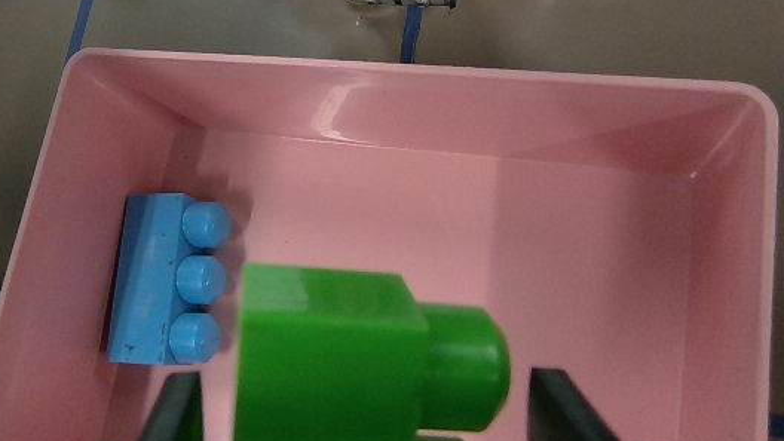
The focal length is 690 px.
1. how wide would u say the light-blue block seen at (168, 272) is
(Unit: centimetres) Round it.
Approximately 6 centimetres.
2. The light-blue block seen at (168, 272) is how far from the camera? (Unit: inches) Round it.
Approximately 15 inches.
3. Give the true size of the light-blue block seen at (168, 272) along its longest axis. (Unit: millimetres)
Roughly 95 millimetres.
